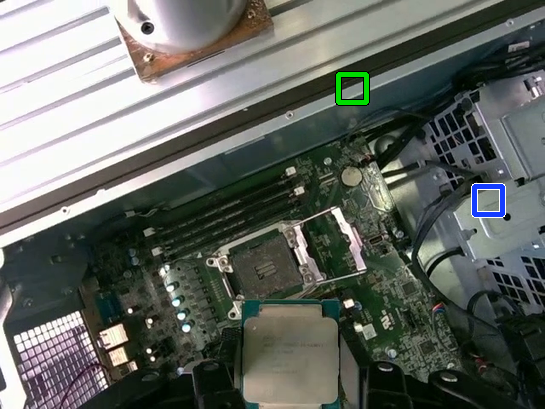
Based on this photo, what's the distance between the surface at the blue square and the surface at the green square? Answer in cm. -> 14.7 cm
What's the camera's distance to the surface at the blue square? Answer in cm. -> 25.2 cm
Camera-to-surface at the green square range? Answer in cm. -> 19.0 cm
